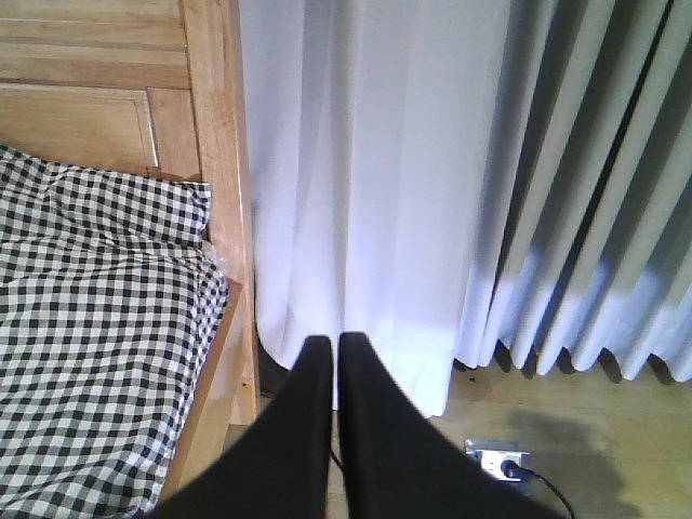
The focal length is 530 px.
**camera to pixel <44, 167> distance pls**
32.7 in

**Tell me which of pixel <279, 321> and pixel <84, 334> is more distant from the lens.**
pixel <279, 321>

**How far is pixel <84, 334> from pixel <404, 69>?**
23.5 in

**Give the depth of pixel <637, 199> relative to the camera.**
42.9 in

**the depth at pixel <305, 102>?**
35.7 in

**How far from the camera would you say pixel <404, 69> is?**
33.4 in

